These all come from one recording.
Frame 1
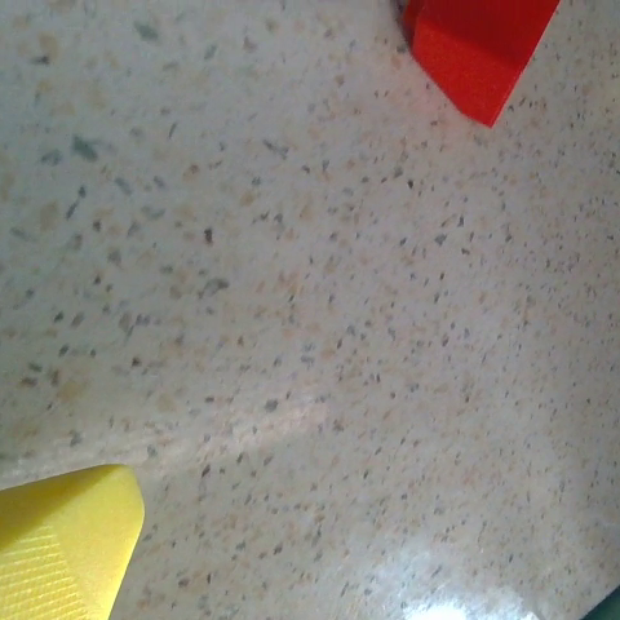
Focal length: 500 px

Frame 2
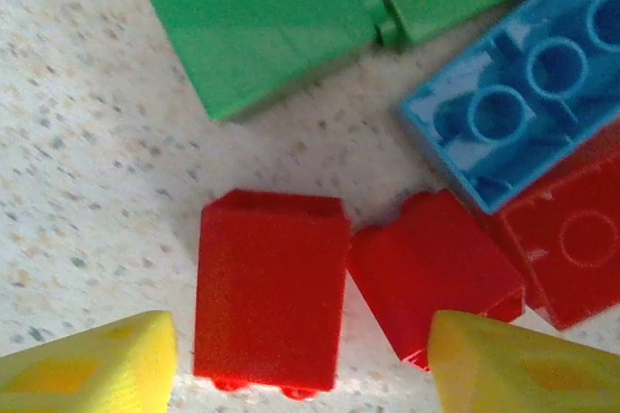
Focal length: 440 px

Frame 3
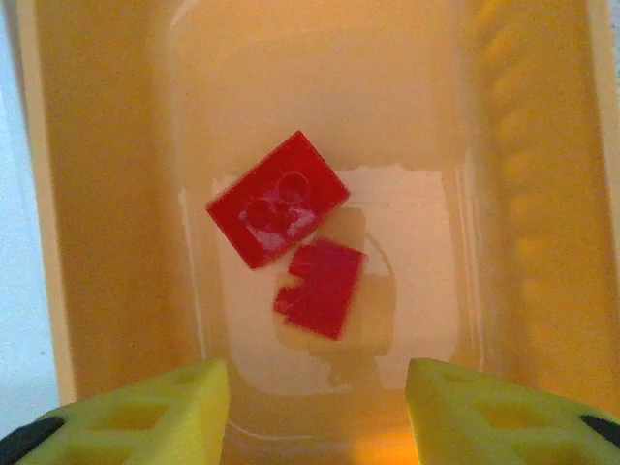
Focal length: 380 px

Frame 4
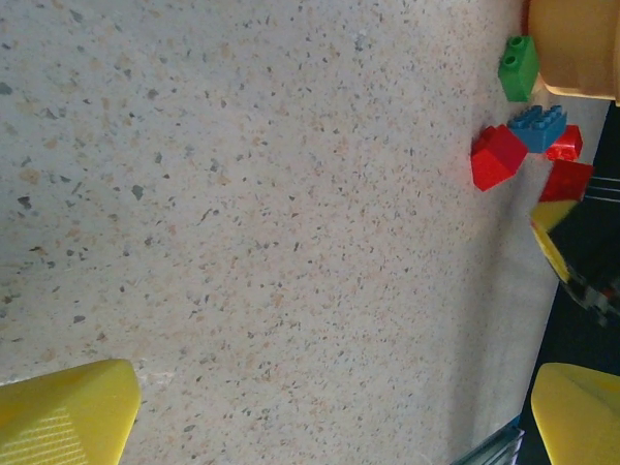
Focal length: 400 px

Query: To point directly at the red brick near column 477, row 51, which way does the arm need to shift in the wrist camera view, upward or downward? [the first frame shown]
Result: Up
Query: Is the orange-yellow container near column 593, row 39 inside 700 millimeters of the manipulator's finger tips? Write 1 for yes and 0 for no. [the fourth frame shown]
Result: 1
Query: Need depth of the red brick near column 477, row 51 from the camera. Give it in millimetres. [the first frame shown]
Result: Approx. 121 millimeters
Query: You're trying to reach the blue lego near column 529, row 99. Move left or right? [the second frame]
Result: Right
